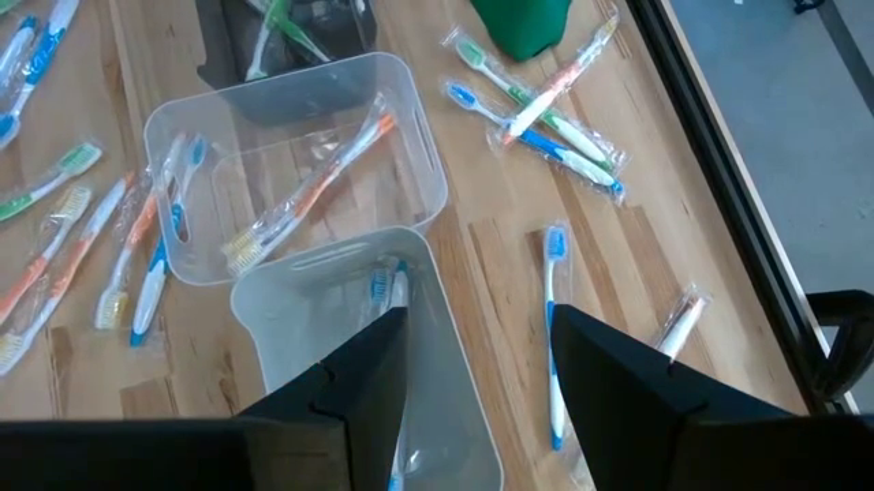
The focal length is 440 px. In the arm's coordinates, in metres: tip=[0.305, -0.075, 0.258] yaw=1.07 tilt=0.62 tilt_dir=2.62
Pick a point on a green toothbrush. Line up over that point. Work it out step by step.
Green toothbrush: at (83, 156)
Where the gripper would land: (457, 345)
Error right in the image: about -0.323 m
Error up in the image: about 0.161 m
Image right, in the arm's axes = (cos(yaw), sin(yaw)) = (cos(1.07), sin(1.07)) = (0.480, 0.877)
Image up, in the arm's axes = (-sin(yaw), cos(yaw)) = (-0.877, 0.480)
Move = error right * image right + error up * image up = -0.323 * (0.480, 0.877) + 0.161 * (-0.877, 0.480) = (-0.296, -0.206) m
Goal = tip + move = (0.305, -0.075) + (-0.296, -0.206) = (0.009, -0.281) m
Length of the move = sqrt((-0.296)^2 + (-0.206)^2) = 0.361 m
Lined up before the move (within 0.02 m)? 0.361 >= 0.02, so no
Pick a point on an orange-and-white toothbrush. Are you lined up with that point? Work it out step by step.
Orange-and-white toothbrush: at (17, 343)
Where the gripper would land: (457, 345)
Error right in the image: about -0.348 m
Error up in the image: about 0.002 m
Image right, in the arm's axes = (cos(yaw), sin(yaw)) = (cos(1.07), sin(1.07)) = (0.480, 0.877)
Image up, in the arm's axes = (-sin(yaw), cos(yaw)) = (-0.877, 0.480)
Move = error right * image right + error up * image up = -0.348 * (0.480, 0.877) + 0.002 * (-0.877, 0.480) = (-0.169, -0.304) m
Goal = tip + move = (0.305, -0.075) + (-0.169, -0.304) = (0.136, -0.379) m
Length of the move = sqrt((-0.169)^2 + (-0.304)^2) = 0.348 m
Lined up (within 0.02 m)? 0.348 >= 0.02, so no
